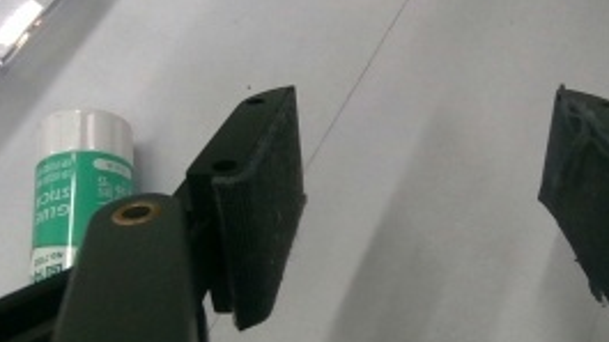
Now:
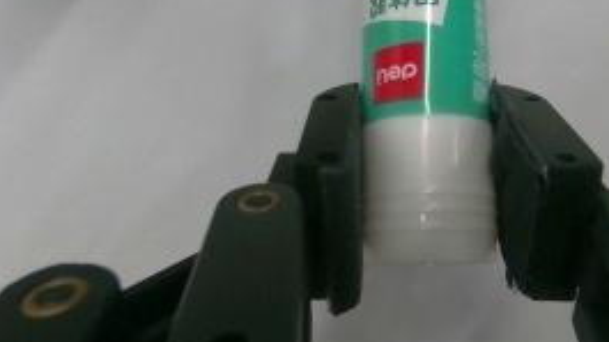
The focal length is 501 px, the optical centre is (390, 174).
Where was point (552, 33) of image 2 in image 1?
[349, 191]
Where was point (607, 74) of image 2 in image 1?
[403, 222]
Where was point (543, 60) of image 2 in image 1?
[341, 218]
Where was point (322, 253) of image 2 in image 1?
on the gripper
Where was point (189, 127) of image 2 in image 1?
hidden
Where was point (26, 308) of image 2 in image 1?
on the gripper
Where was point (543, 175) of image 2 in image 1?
on the gripper
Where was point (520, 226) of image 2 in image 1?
on the gripper
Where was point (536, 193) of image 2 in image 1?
on the gripper
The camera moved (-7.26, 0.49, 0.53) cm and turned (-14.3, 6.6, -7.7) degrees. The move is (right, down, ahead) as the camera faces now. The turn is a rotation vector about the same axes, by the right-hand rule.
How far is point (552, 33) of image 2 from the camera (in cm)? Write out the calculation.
In image 1: (349, 191)
Lens distortion: small
With the camera's turn undone = (349, 191) rotated by (14.3, -6.6, 7.7) degrees = (295, 54)
Disparity in x = 295 − 552 = -257 px
Pixels from centre = 295 − 390 = -95 px
Depth = (focal length × move right − pixels from centre × move ahead) / disparity = (501 × (-7.26) − (-95) × 0.53) / (-257) = (-3637.26 − (-50.35)) / (-257) = -3586.91 / (-257) = 14.0 cm
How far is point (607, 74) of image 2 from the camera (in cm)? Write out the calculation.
In image 1: (403, 222)
Lens distortion: small
With the camera's turn undone = (403, 222) rotated by (14.3, -6.6, 7.7) degrees = (347, 94)
Disparity in x = 347 − 607 = -260 px
Pixels from centre = 347 − 390 = -43 px
Depth = (focal length × move right − pixels from centre × move ahead) / disparity = (501 × (-7.26) − (-43) × 0.53) / (-260) = (-3637.26 − (-22.79)) / (-260) = -3614.47 / (-260) = 13.9 cm
